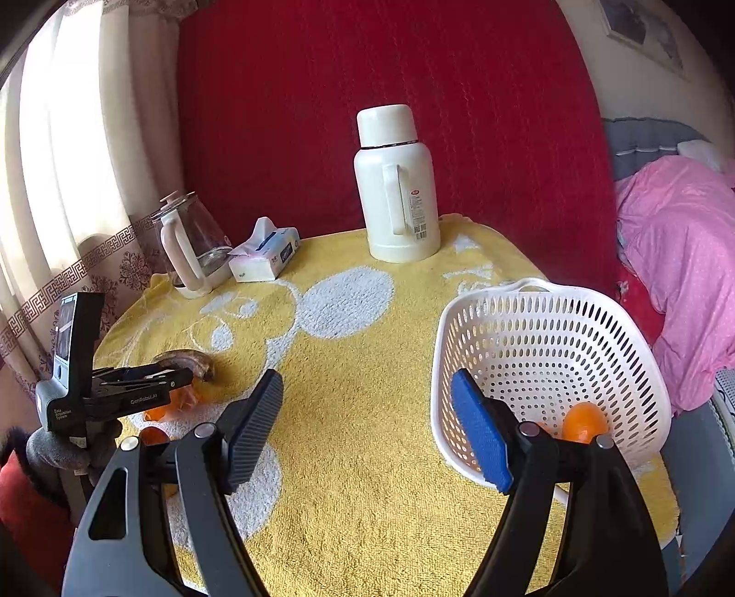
closer: pixel (230, 218) or pixel (214, 280): pixel (214, 280)
closer: pixel (459, 465) or pixel (571, 437): pixel (459, 465)
closer: pixel (602, 332) or pixel (396, 171): pixel (602, 332)
depth reading for pixel (369, 66): 28.8 inches
